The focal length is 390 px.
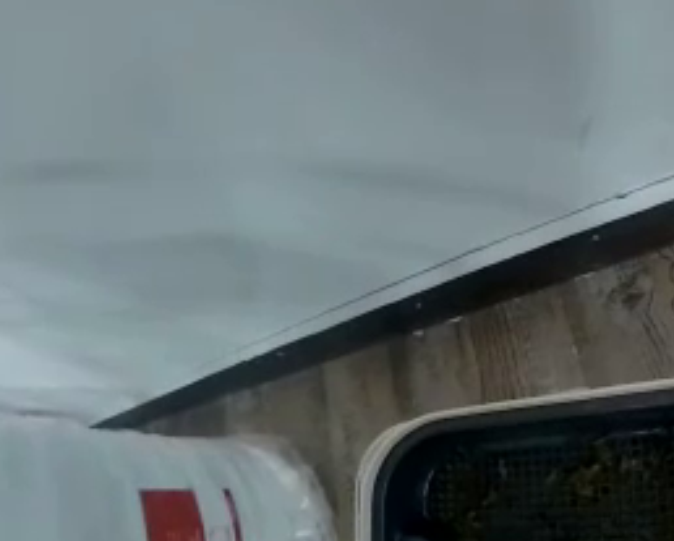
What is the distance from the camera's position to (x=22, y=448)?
227mm

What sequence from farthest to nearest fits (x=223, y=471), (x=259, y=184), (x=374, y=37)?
(x=223, y=471) → (x=259, y=184) → (x=374, y=37)

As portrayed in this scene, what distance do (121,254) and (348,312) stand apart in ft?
0.703

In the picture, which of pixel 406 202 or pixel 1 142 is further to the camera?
pixel 406 202

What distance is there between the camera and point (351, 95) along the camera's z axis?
20.3 cm

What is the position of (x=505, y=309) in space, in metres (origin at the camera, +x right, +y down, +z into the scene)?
(0.176, 0.035, 0.405)

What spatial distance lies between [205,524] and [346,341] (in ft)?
0.802

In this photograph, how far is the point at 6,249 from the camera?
0.244 metres

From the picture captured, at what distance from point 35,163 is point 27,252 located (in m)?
0.092

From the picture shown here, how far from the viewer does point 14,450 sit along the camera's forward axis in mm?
221

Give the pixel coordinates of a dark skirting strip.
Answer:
(542, 273)

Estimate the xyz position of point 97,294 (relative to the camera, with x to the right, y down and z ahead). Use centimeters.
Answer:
(-20.7, 1.2, 31.0)

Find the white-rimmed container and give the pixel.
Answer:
[583, 403]

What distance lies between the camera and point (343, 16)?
169 mm

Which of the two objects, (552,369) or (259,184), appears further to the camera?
(552,369)

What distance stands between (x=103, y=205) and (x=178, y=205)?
50mm

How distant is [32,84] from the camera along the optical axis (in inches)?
6.39

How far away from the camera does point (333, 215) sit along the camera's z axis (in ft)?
0.906

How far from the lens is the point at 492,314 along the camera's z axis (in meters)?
0.409
